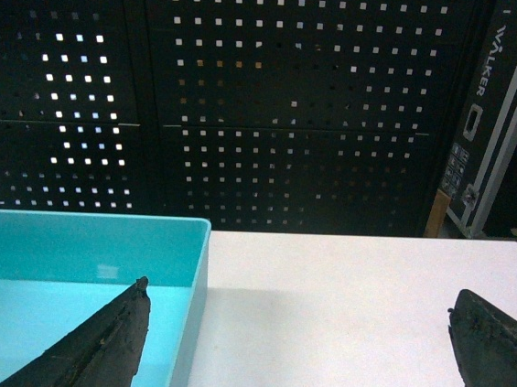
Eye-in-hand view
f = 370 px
(1) How far must the arm move sideways so the gripper is aligned with the crate near (x=46, y=269)? No need to be exact. Don't use digits.
Solution: eleven inches left
